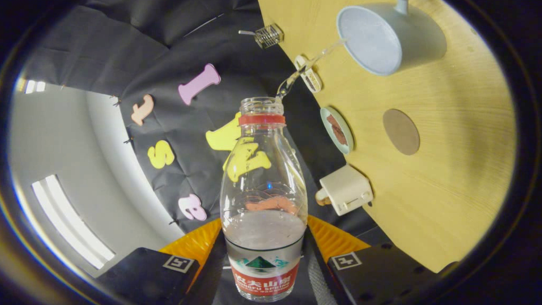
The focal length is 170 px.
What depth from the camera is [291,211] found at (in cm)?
9.8

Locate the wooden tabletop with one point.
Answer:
(448,162)

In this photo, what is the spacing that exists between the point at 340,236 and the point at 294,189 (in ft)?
0.166

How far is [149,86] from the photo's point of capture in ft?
3.106

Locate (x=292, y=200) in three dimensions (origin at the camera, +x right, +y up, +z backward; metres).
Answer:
(0.013, -0.033, -0.099)

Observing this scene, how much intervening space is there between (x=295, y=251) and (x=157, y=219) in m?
1.825

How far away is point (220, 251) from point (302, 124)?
2.547 ft

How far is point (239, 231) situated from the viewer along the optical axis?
94 mm

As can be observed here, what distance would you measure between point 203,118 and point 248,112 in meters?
0.941

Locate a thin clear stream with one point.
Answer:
(308,66)

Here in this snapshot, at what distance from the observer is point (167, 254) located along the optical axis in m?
0.064

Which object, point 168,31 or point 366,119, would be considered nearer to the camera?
point 366,119

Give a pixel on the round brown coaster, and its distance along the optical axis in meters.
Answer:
(401, 131), 0.234 meters

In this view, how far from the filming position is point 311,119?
802mm

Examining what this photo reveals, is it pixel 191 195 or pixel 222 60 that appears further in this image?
pixel 191 195

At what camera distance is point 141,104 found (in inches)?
39.68

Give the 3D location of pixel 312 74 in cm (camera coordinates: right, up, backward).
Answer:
(14.1, 29.7, -51.6)

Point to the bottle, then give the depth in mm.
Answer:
(263, 199), 95 mm

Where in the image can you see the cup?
(387,37)

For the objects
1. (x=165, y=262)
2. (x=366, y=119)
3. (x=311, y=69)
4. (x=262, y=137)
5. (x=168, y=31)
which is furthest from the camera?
(x=168, y=31)

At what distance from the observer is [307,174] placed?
2.858ft

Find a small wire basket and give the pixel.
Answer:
(268, 35)

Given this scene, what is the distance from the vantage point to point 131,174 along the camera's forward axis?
1240mm
